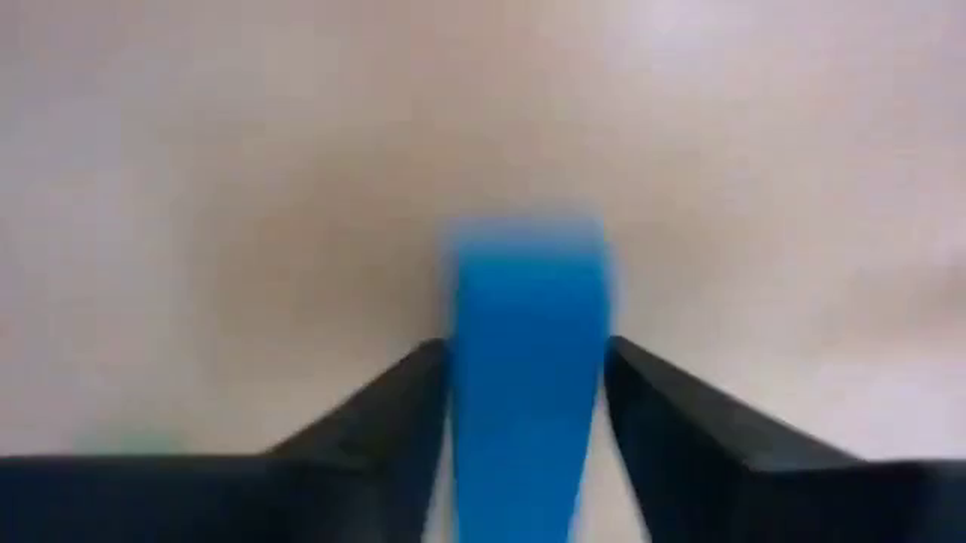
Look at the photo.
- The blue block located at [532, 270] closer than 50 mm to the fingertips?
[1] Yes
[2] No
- [1] Yes
